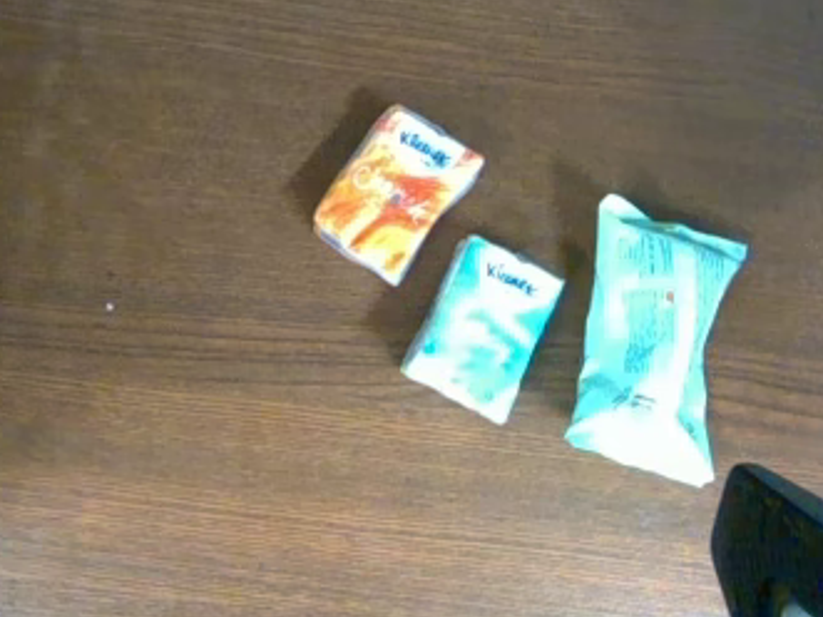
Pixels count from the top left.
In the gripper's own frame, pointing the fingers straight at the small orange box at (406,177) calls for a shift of 4.0 centimeters right and 7.9 centimeters down.
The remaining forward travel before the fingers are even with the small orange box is 29.6 centimeters.
